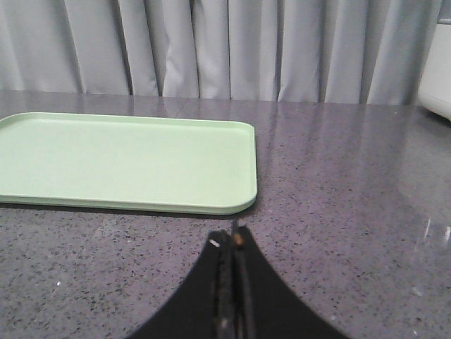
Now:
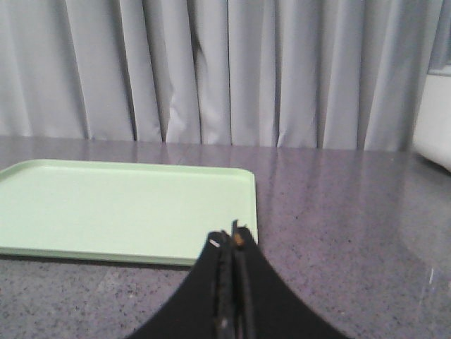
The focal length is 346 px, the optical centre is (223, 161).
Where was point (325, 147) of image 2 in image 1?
[327, 102]
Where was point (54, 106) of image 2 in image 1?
[46, 59]
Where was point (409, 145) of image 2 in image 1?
[414, 98]
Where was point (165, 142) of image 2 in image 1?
[162, 96]
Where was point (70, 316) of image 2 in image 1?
[67, 260]
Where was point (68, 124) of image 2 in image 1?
[61, 78]
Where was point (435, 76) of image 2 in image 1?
[445, 25]
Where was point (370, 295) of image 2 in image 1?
[369, 240]
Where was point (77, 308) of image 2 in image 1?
[74, 252]
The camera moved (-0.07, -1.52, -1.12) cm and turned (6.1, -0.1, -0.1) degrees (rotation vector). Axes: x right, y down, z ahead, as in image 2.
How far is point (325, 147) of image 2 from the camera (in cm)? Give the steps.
Match in image 1: (327, 102)
Lens distortion: small
Corrected for the turn = (327, 102) rotated by (-6.1, 0.1, 0.1) degrees = (326, 140)
Shift in y = 140 - 147 = -7 px, too small to triangulate
Depth: about 74.2 cm
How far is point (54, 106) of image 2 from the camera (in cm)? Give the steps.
Match in image 1: (46, 59)
Lens distortion: small
Corrected for the turn = (46, 59) rotated by (-6.1, 0.1, 0.1) degrees = (51, 98)
Shift in y = 98 - 106 = -8 px, too small to triangulate
Depth: about 78.5 cm
